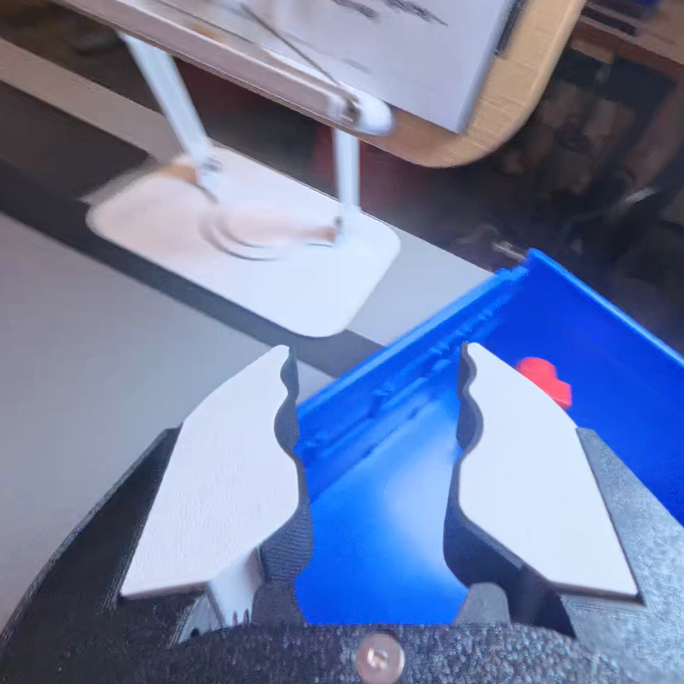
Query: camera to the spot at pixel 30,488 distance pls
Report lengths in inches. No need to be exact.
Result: 9 in
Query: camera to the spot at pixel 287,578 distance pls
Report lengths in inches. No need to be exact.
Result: 3 in
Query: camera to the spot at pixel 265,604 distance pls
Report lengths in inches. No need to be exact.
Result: 2 in
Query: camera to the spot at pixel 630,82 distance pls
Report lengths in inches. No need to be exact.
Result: 43 in
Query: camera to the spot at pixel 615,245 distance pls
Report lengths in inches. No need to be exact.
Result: 59 in
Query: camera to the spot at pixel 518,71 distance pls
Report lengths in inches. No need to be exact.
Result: 7 in
